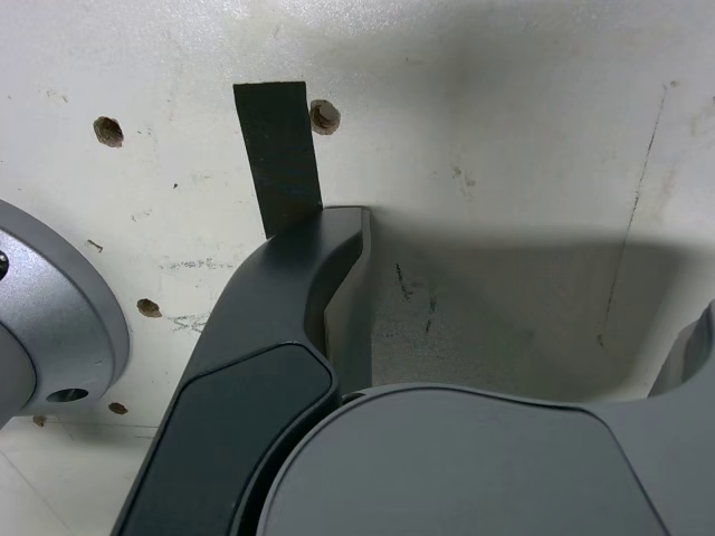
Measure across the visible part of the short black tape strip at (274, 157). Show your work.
Actual size: about 1.9 cm
Edge pixels: (249, 161), (314, 152)
Size in the image = sqrt((314 - 249)^2 + (161 - 152)^2) = 66 px
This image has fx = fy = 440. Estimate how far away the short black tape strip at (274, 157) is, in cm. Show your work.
Distance from the camera = focal length * actual size / size in the image = 440 * 1.9 / 66 = 12.7 cm
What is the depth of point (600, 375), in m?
0.157
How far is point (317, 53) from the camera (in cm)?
10.6
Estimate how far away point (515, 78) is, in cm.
10.6
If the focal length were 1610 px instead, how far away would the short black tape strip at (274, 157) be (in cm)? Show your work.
Distance from the camera = focal length * actual size / size in the image = 1610 * 1.9 / 66 = 46.3 cm
